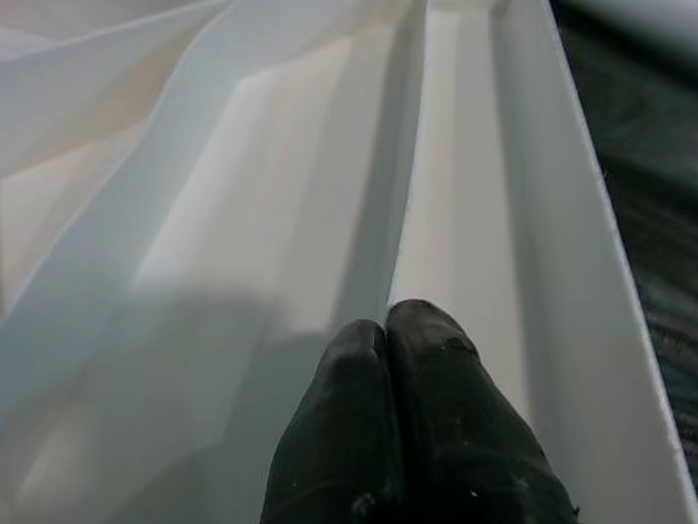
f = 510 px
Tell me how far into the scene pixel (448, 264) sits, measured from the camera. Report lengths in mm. 144 mm
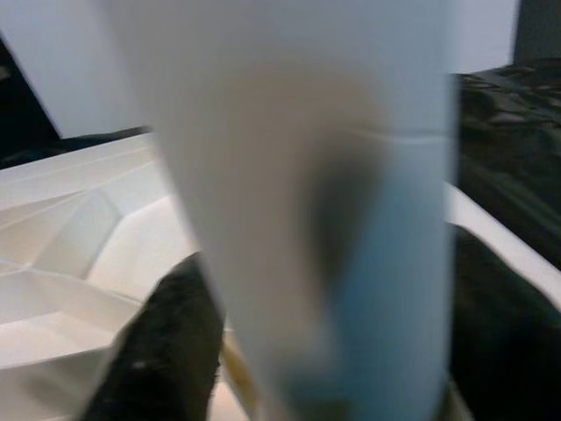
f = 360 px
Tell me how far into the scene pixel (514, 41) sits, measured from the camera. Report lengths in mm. 465 mm
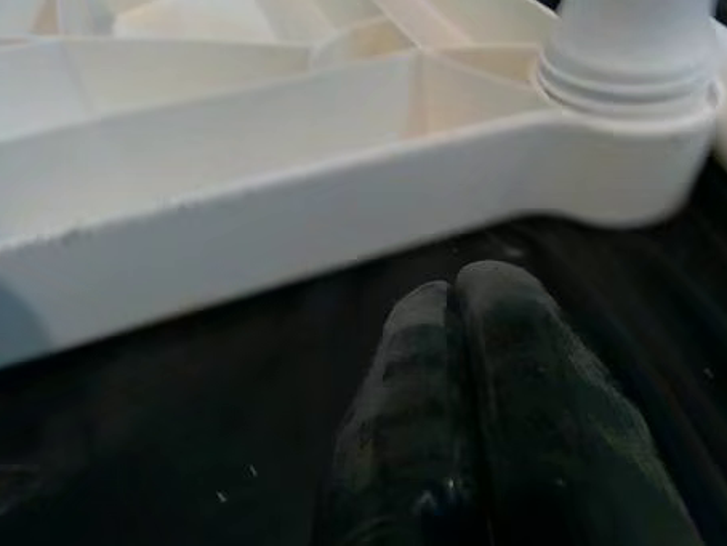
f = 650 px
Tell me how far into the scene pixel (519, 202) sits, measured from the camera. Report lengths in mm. 174 mm
